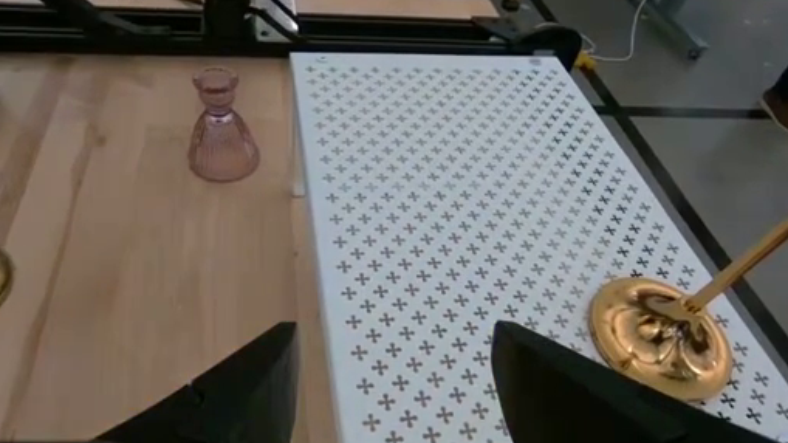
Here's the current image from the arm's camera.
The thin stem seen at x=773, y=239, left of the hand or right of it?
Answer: Right
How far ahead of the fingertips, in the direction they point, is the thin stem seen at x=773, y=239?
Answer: 8.2 cm
